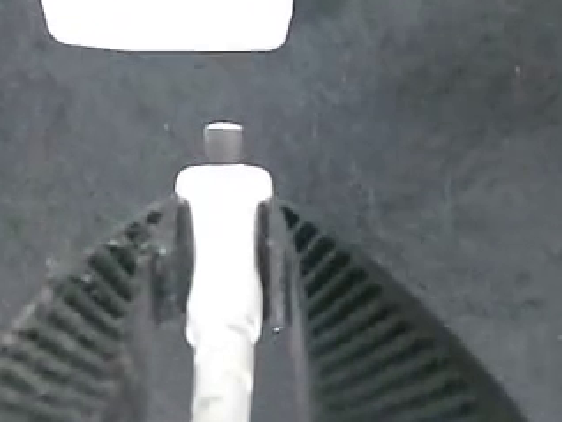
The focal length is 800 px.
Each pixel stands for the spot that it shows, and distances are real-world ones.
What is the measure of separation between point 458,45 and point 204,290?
8.3cm

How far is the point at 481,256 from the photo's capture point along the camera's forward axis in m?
0.208

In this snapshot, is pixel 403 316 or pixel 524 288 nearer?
pixel 403 316

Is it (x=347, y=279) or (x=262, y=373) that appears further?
(x=262, y=373)

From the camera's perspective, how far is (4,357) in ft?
0.316

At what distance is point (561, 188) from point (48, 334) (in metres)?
0.134

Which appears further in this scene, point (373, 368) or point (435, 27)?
point (435, 27)

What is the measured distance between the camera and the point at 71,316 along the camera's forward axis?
10.3cm

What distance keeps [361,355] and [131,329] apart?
1.13 inches

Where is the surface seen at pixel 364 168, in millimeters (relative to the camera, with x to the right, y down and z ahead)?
(20, -10, 193)

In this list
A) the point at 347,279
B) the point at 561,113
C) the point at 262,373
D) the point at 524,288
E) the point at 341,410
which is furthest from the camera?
the point at 262,373

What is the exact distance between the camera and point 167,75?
18.1cm

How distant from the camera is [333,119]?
185 mm

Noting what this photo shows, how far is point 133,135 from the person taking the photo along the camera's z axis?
0.192m

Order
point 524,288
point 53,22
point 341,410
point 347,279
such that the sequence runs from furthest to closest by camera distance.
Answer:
point 524,288
point 53,22
point 347,279
point 341,410

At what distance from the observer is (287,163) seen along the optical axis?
19.4cm

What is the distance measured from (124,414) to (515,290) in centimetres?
14.3

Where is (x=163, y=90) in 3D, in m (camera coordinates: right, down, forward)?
(-0.027, -0.028, 0.183)

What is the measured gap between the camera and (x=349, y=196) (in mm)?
199

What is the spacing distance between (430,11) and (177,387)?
0.453 ft

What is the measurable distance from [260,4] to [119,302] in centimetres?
6.7

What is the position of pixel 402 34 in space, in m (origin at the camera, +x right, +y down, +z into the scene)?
(0.026, -0.038, 0.170)

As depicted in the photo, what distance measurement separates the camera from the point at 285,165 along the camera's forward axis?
0.194 meters
